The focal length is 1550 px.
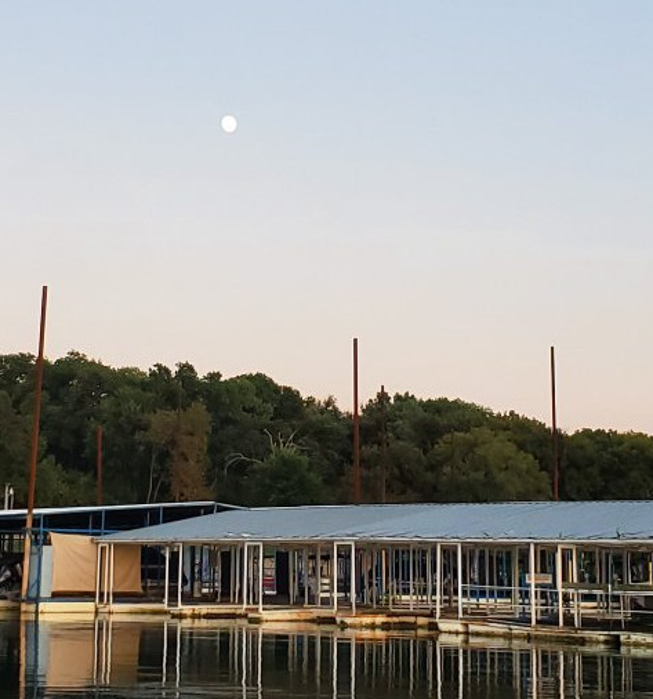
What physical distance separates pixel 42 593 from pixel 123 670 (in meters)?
31.7

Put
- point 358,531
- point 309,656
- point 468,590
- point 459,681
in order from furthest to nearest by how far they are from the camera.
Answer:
point 468,590, point 358,531, point 309,656, point 459,681

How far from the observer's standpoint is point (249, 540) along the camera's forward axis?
59573 mm

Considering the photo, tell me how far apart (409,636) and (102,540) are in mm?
19217

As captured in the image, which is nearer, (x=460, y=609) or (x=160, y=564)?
(x=460, y=609)

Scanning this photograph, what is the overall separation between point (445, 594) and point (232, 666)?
119 feet

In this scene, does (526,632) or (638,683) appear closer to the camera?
(638,683)

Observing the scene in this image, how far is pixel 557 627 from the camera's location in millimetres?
47618

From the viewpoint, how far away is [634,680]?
108 feet

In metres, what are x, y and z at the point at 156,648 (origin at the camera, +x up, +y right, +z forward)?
(-8.08, -4.59, 41.54)

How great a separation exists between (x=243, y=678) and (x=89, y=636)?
17659 mm

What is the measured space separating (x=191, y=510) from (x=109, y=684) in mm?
45030

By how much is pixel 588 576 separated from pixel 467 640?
30.0m

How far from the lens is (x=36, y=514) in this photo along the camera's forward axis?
6558 centimetres

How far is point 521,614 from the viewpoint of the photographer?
183 ft

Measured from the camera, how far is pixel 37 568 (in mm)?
63646

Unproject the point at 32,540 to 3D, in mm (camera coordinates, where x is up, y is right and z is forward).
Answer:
(-8244, -12657, 65997)

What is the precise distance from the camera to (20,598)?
64.5 metres

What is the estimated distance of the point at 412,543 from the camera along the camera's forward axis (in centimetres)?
5322

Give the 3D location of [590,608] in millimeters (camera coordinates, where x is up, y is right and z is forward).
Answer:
(-9521, 9674, 57247)

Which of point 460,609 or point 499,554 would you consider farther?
point 499,554

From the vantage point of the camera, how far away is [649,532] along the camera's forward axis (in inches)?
1801

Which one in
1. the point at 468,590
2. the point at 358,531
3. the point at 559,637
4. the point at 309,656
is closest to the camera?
the point at 309,656
